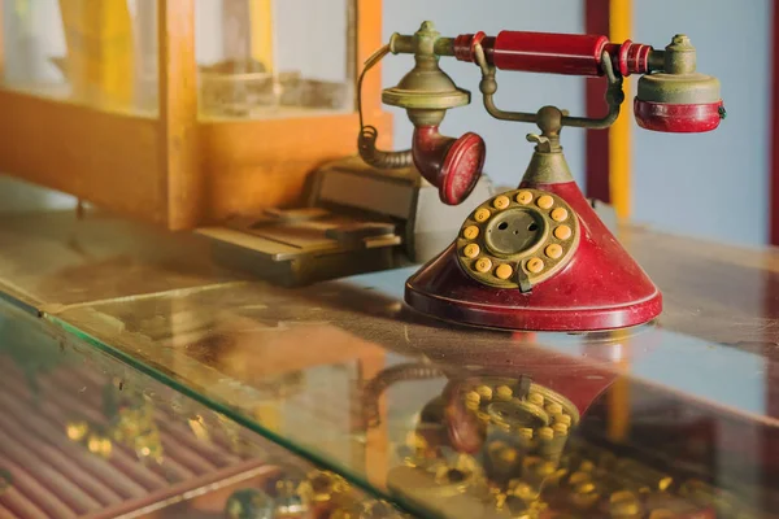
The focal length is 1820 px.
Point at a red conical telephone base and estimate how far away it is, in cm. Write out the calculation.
Position in the image: (551, 299)
Edge pixels: (405, 296), (647, 278)
Size in the image = √((647 − 405)² + (296 − 278)²) = 243 px
Real size ≈ 16.2 cm
Depth = focal length × real size / size in the image = 1820 × 16.2 / 243 = 121.3 cm
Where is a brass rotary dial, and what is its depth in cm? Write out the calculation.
Position in the image: (518, 239)
Edge pixels: (458, 258), (578, 219)
Size in the image = √((578 − 458)² + (258 − 219)²) = 126 px
Real size ≈ 8.5 cm
Depth = focal length × real size / size in the image = 1820 × 8.5 / 126 = 122.8 cm
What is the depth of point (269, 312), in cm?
129.9
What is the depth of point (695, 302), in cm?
130.3
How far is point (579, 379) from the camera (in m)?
1.128
